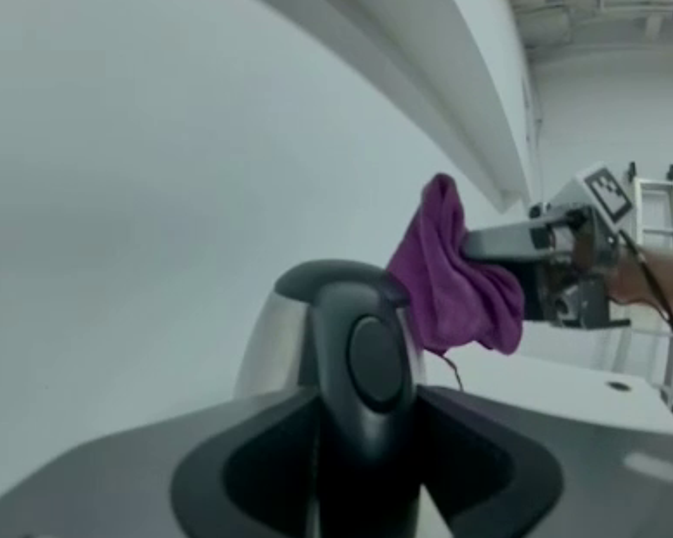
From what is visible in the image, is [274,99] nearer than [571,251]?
No

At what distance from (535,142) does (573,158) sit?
0.286 metres

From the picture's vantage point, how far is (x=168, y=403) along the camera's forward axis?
0.776 ft

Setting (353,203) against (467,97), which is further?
(467,97)

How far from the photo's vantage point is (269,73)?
0.813 ft

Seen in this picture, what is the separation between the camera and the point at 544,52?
4.157 feet

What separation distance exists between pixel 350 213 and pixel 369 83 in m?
0.217

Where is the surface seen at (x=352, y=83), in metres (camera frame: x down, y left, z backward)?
(-0.273, -0.019, -0.334)

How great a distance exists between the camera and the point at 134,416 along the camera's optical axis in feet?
0.684

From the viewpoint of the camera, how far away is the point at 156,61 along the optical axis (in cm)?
17.1

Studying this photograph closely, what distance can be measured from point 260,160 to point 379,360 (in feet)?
0.817

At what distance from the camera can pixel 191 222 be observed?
230 mm

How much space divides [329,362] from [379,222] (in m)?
0.361

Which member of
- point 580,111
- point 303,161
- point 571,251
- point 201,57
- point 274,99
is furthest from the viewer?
point 580,111

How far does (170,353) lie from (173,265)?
8.9cm

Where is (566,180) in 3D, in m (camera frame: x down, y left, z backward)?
(-0.576, -1.487, -1.275)

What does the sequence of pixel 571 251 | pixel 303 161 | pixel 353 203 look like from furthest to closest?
pixel 353 203
pixel 303 161
pixel 571 251

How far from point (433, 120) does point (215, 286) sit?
563 mm

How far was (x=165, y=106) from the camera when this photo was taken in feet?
0.620

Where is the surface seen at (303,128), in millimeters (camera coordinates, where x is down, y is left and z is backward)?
(-171, 42, -295)

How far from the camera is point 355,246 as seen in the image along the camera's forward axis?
0.396 metres

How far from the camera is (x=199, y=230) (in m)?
0.237
